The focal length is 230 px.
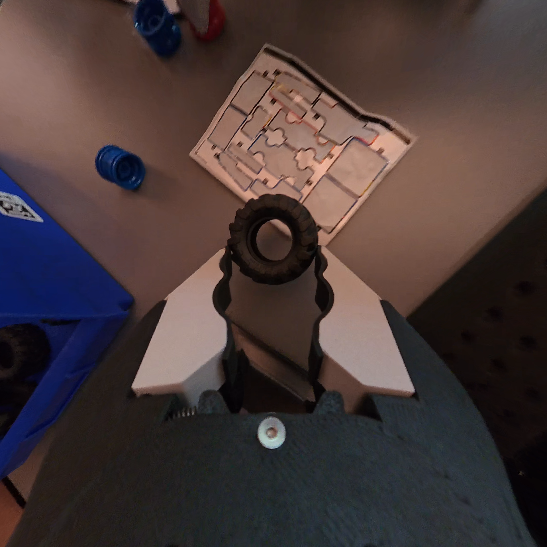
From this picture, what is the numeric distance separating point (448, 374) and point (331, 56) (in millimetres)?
222

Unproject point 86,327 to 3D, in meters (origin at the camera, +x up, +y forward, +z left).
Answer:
(-0.039, 0.167, 0.136)

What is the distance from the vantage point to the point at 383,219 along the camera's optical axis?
0.172 metres

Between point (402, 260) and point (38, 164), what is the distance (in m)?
0.362

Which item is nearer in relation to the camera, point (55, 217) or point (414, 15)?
point (414, 15)

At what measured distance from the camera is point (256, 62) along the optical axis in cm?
18.6

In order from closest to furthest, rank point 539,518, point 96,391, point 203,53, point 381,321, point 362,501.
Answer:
1. point 362,501
2. point 96,391
3. point 381,321
4. point 539,518
5. point 203,53

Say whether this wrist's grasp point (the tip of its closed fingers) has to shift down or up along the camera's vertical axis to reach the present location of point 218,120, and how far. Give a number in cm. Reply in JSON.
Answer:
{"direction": "up", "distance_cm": 11.4}

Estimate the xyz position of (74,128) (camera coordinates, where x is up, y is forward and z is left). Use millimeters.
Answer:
(144, 227, 196)

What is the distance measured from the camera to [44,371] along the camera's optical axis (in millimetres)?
245

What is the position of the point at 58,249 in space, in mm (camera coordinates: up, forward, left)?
(21, 201, 188)

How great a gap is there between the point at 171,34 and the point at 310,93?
0.422 feet

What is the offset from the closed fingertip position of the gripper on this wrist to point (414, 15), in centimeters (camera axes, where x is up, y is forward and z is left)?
(16.6, 1.0, -9.9)

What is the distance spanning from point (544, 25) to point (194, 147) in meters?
0.253

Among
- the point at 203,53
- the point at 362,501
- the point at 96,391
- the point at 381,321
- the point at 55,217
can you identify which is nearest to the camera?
the point at 362,501

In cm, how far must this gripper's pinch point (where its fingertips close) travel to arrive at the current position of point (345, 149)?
9.7

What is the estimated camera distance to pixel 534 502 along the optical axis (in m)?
0.147

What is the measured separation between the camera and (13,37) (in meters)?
0.237

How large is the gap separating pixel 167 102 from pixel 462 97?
0.231 m

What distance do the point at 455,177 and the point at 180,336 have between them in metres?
0.201

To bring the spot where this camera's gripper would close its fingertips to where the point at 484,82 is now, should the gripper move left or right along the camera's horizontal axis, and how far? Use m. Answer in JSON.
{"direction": "right", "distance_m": 0.142}

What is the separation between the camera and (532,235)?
5.53 inches

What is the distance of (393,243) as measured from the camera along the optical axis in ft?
0.563

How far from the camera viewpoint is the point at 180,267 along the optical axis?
21.0 cm

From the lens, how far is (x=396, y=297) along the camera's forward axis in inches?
6.80

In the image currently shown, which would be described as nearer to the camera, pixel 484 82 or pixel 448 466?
pixel 448 466

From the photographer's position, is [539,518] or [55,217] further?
[55,217]
